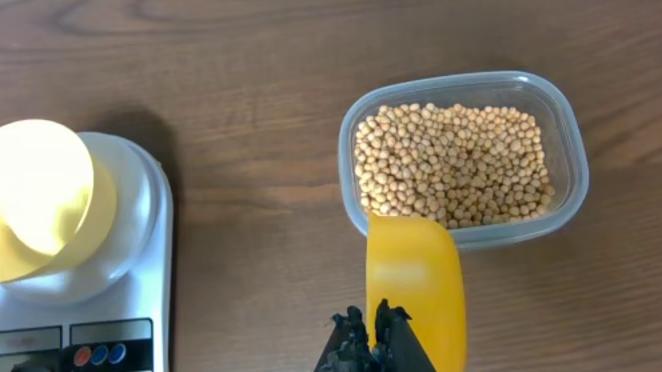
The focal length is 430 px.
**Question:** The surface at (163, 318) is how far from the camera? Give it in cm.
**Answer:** 33.5 centimetres

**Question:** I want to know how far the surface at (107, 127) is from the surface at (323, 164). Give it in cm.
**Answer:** 21.3 centimetres

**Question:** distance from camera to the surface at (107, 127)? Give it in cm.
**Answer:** 42.3 centimetres

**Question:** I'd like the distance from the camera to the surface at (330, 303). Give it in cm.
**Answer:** 33.6 centimetres

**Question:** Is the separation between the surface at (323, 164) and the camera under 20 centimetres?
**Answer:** no

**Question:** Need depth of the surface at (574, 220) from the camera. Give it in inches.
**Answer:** 12.9 inches

